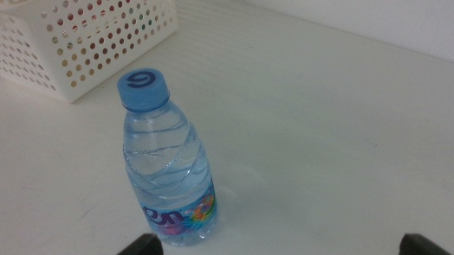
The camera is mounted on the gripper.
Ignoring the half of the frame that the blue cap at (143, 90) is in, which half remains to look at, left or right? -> Right
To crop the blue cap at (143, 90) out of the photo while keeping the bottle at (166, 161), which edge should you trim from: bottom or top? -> Top
